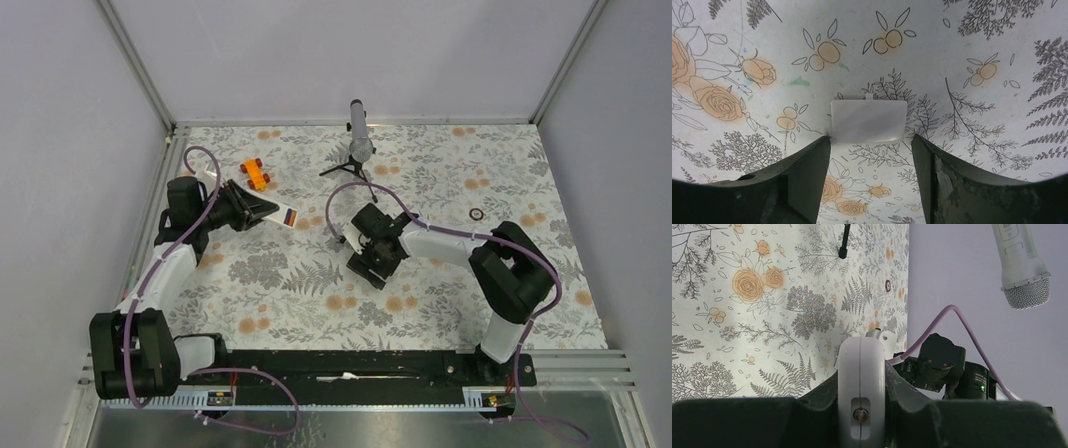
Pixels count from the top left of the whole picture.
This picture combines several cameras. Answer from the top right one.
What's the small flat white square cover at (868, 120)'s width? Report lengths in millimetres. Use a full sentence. A gripper closing on the small flat white square cover at (868, 120) needs an opening of about 50 millimeters.
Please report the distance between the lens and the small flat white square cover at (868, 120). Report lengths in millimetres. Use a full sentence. From the lens, the small flat white square cover at (868, 120) is about 137 millimeters away.
